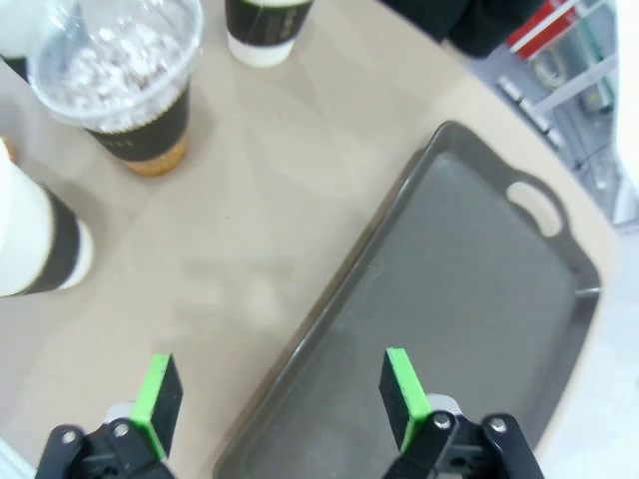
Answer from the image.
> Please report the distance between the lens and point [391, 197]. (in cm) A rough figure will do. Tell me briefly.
About 31 cm.
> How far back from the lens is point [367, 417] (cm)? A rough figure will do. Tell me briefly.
Around 28 cm.
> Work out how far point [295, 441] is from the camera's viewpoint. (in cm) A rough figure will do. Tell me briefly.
About 26 cm.
